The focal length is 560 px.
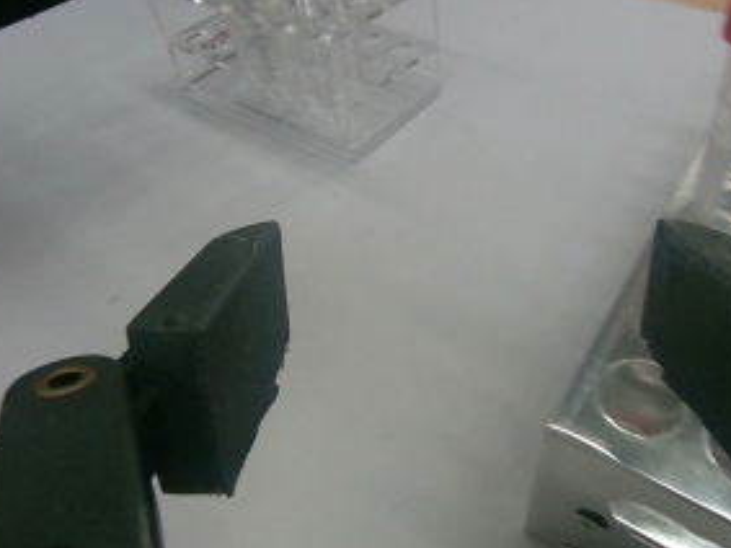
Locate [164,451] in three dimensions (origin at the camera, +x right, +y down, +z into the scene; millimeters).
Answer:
(-25, 22, 74)

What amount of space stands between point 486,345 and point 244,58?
21.3 centimetres

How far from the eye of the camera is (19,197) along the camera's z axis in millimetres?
326

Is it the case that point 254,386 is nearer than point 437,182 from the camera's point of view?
Yes

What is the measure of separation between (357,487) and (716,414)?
0.135m

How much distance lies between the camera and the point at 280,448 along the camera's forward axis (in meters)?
0.205

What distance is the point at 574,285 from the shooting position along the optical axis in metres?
0.231

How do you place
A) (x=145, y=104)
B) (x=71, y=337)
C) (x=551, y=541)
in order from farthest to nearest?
(x=145, y=104) > (x=71, y=337) > (x=551, y=541)

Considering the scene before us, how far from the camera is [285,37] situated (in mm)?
283

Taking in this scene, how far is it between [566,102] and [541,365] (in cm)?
18.2

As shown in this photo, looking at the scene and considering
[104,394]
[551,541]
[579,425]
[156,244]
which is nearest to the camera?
[104,394]

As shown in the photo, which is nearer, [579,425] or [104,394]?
[104,394]

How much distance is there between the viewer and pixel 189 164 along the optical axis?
32.7cm

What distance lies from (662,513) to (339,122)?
0.793ft

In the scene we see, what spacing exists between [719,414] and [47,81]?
18.14 inches

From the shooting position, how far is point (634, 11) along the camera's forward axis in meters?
0.377

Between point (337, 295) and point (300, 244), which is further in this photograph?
point (300, 244)

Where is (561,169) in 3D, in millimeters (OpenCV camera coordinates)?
(102, -54, 280)

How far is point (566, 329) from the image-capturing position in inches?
8.59

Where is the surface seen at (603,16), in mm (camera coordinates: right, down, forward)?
(168, -182, 377)

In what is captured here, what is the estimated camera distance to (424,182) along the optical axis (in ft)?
0.948

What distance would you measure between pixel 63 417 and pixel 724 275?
8.6 cm

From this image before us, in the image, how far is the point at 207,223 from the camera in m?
0.291
